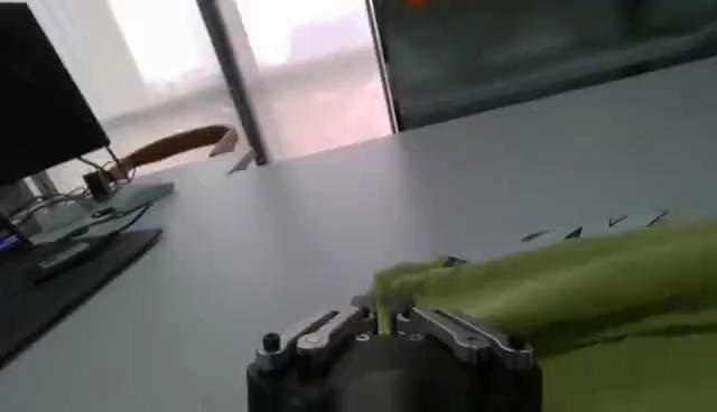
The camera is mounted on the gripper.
Can you tell how far the point at x=606, y=322 is from the camera? Report lengths in mm. Just the number.
Answer: 195
What's nearer the camera in this picture, the point at x=152, y=153 or the point at x=382, y=175?
Answer: point at x=382, y=175
Report the depth value at the point at x=10, y=137. Report lengths in mm. Just the number.
Answer: 722
how far away is the point at x=344, y=279 from the camera in this shot
Report lengths in mm. Just the number.
Answer: 299
Straight-line distance, the point at x=443, y=36 to the point at x=10, y=137? Report lengths in mm. Just the number.
Answer: 1322
